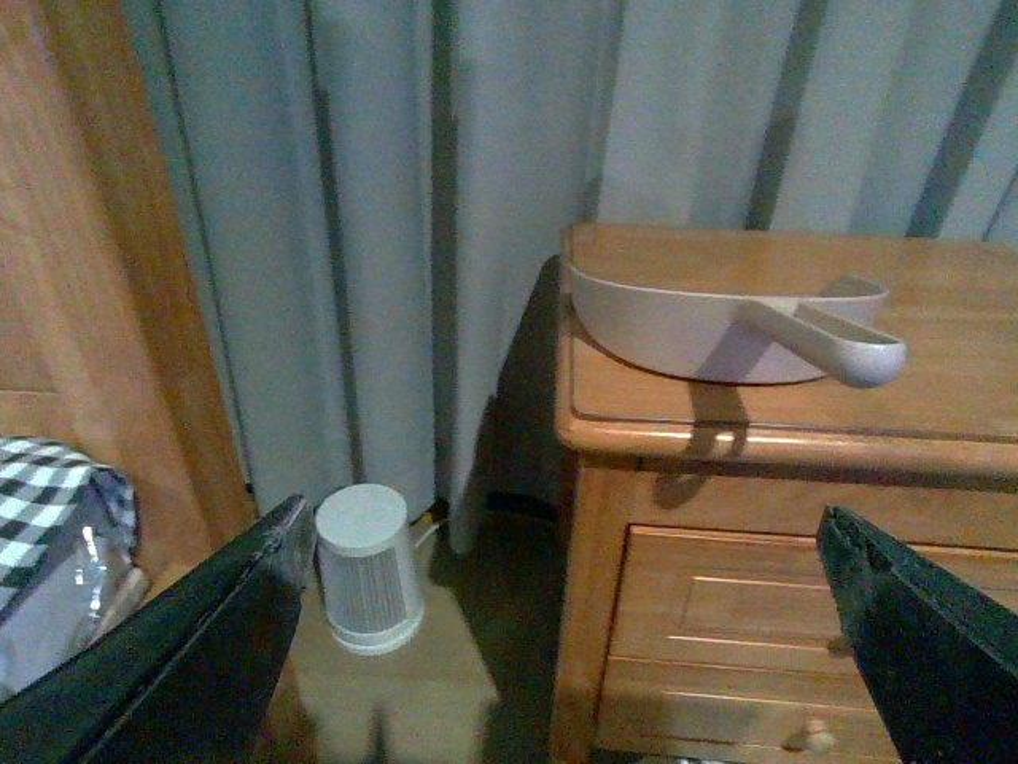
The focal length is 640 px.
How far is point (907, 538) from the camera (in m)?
0.423
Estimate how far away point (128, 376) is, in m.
0.332
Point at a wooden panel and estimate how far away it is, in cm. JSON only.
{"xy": [78, 237], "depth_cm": 29.2}
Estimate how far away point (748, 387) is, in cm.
42.0
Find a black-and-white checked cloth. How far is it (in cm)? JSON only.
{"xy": [50, 494], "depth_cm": 31.2}
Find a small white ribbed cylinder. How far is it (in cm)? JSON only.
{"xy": [369, 567], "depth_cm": 76.0}
